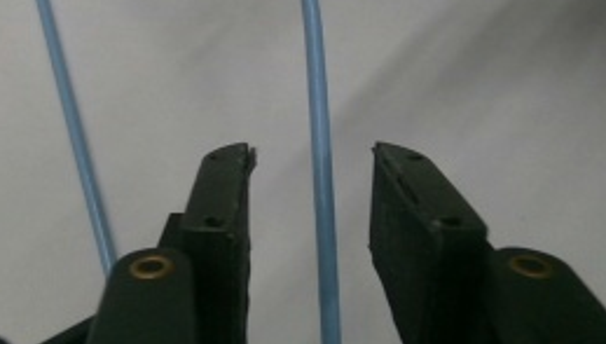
### the spot at [394, 242] vs the spot at [520, 218], which is further away
spot at [520, 218]

### What distance is the spot at [171, 83] from the camera at, in centimetres?
17.7

### Distance of the spot at [188, 160] from the lens, in centimetres?
16.7

### Can you tell how much farther the camera is from the spot at [352, 291] than from the spot at [473, 218], in centimetres?
7.8

